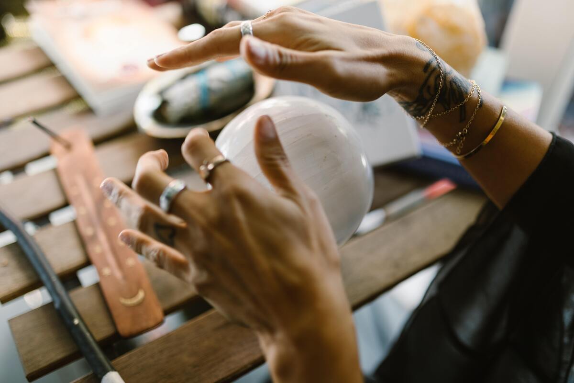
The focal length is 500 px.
**20 millimetres wide hole, the wooden incense holder pass or not**
no

**Nearer to camera: the gold bangle bracelet seen at (487, 138), or the white sphere?**
the white sphere

**Tell me the actual length of the white sphere. Use mm. A rough figure will do. Spell it out.**
one hundred two millimetres

